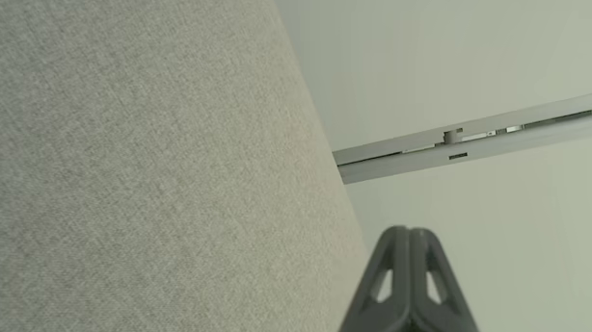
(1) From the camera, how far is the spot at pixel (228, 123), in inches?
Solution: 11.9 in.
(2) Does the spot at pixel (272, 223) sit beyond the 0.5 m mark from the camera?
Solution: Nope.
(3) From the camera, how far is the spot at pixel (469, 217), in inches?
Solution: 35.5 in.
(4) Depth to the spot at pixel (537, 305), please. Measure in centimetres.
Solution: 94.1 cm.
